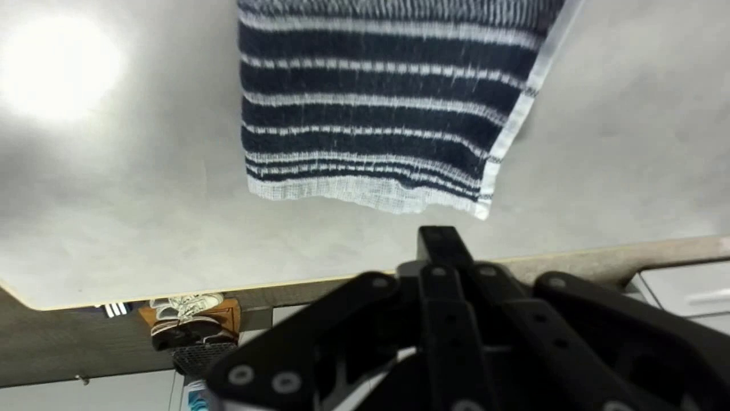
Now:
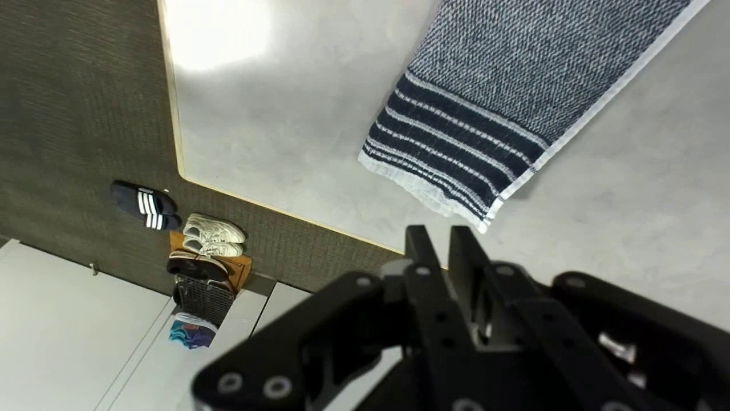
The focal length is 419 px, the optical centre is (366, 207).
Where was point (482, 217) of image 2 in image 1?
[475, 196]
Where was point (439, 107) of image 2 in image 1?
[330, 54]
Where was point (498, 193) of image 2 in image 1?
[486, 152]
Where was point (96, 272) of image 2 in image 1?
[86, 380]
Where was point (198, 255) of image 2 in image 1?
[179, 320]
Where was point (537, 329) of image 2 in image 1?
on the gripper
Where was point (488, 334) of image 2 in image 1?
on the gripper
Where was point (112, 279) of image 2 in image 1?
[106, 380]
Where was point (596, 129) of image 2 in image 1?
out of view
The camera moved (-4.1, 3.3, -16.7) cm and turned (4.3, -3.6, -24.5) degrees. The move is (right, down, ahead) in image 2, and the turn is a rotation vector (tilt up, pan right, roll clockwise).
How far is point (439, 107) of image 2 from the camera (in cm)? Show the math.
In image 1: (330, 54)
Lens distortion: small
With the camera's turn undone = (330, 54) rotated by (-4.3, 3.6, 24.5) degrees = (415, 92)
Disparity in x = 415 − 439 = -24 px
Pixels from centre = 415 − 366 = 49 px
Depth = (focal length × move right − pixels from centre × move ahead) / disparity = (419 × (-4.1) − 49 × (-16.7)) / (-24) = (-1717.9 − (-818.3)) / (-24) = -899.6 / (-24) = 37.5 cm
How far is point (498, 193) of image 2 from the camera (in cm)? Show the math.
In image 1: (486, 152)
Lens distortion: small
With the camera's turn undone = (486, 152) rotated by (-4.3, 3.6, 24.5) degrees = (520, 243)
Disparity in y = 243 − 193 = 50 px
Pixels from centre = 243 − 207 = 36 px
Depth = (focal length × move down − pixels from centre × move ahead) / disparity = (419 × 3.3 − 36 × (-16.7)) / 50 = (1382.7 − (-601.2)) / 50 = 1983.9 / 50 = 39.7 cm
